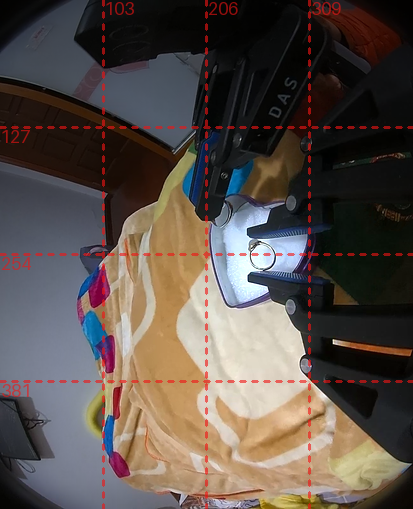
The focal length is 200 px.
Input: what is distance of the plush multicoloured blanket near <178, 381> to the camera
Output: I'd say 200 millimeters.
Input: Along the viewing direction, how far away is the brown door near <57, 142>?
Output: 1143 millimeters.
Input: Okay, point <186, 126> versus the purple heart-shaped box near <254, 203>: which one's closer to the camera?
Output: Should be the purple heart-shaped box near <254, 203>.
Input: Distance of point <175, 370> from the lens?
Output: I'd estimate 207 millimeters.
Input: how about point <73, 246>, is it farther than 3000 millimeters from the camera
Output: No.
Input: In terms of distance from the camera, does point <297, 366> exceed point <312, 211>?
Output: Yes.
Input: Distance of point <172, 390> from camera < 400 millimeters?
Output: Yes.
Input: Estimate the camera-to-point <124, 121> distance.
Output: Looks like 853 millimeters.
